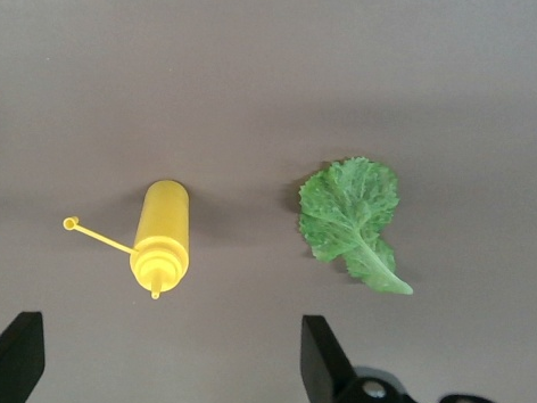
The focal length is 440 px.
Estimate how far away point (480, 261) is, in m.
0.52
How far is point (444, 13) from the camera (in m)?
0.43
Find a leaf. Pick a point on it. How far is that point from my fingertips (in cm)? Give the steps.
Where the fingertips would meet: at (176, 325), depth ≈ 16.4 cm
Leaf: at (350, 220), depth ≈ 47.1 cm
Forward = object depth - fingertip depth = 47.1 - 16.4 = 30.7 cm
Right of the fingertips ≈ 16.7 cm
Down from the fingertips ≈ 0.0 cm
Total distance = √(forward² + right² + down²) = √(30.7² + 16.7² + 0.0²) = 34.9 cm
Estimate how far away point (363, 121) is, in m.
0.46
